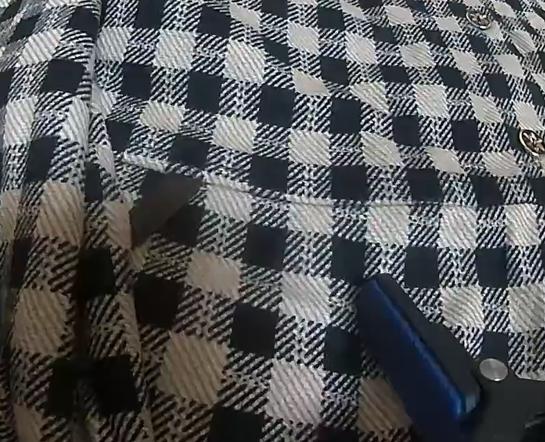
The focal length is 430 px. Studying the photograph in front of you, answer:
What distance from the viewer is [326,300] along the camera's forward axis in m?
0.11

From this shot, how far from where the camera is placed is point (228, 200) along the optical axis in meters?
0.12

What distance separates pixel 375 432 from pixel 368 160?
0.08 meters

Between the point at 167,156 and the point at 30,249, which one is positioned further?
the point at 167,156

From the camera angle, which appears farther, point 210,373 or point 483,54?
point 483,54

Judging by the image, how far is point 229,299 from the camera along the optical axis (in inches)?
4.25

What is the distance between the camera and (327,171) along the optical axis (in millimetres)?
135

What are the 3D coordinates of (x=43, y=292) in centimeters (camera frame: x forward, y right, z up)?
(9.2, -5.4, -1.9)

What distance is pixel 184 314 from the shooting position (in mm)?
103

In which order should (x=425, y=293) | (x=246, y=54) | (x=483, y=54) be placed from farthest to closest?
(x=483, y=54) > (x=246, y=54) > (x=425, y=293)

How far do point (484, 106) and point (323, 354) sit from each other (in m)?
0.12

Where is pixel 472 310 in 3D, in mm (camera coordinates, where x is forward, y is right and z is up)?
(115, 60, -28)

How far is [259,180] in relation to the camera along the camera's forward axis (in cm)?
13.0

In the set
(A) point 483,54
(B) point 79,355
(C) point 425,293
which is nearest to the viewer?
(B) point 79,355

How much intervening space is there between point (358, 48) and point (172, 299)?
12.4 centimetres

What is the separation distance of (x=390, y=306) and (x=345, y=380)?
2.2 cm

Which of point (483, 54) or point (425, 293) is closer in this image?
point (425, 293)

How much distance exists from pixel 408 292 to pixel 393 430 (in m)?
0.04

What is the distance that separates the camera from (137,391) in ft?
0.29

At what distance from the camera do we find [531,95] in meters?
0.16

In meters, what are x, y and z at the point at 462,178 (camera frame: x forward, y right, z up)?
(0.137, 0.067, 0.012)

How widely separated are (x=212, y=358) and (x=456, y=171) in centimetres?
10.0

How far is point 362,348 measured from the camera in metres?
0.11
